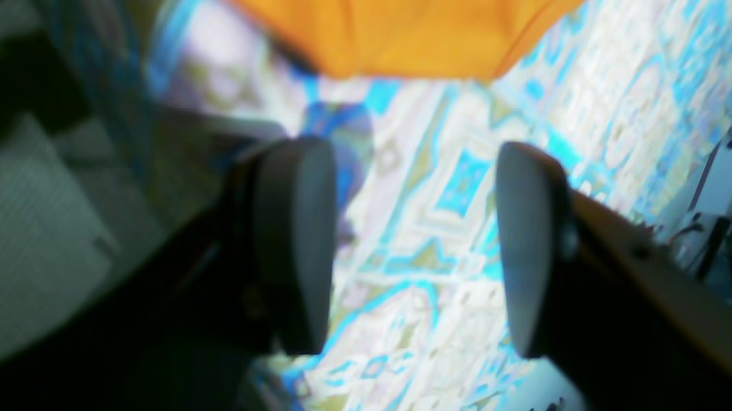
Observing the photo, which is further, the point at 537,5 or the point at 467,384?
the point at 467,384

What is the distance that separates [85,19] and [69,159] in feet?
2.68

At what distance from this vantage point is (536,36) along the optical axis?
0.19 metres

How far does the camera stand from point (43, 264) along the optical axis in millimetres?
873

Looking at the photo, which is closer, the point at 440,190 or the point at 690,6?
the point at 440,190

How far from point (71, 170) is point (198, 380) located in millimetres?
884

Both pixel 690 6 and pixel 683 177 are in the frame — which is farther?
pixel 683 177

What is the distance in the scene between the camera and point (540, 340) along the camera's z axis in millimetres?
90

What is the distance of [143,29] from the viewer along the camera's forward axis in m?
0.11

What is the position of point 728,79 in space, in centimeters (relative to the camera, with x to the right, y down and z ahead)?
(38.3, -13.3, 51.5)

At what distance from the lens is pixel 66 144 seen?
0.82 m

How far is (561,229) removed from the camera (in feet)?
0.26

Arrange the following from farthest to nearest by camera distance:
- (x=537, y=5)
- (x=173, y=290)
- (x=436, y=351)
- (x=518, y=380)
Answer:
(x=518, y=380) > (x=436, y=351) > (x=537, y=5) > (x=173, y=290)

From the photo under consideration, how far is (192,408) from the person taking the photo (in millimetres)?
74

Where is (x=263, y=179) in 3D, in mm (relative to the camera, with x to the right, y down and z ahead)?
(-16, -4, 85)

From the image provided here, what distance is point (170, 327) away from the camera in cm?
6.9

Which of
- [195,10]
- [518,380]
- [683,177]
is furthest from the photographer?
[683,177]

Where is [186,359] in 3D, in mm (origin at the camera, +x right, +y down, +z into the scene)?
(-24, 21, 73)

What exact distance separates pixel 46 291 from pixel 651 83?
946 mm

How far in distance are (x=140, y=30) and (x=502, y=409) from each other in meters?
0.40

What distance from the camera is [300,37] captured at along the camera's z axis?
117mm

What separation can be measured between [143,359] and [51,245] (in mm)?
940
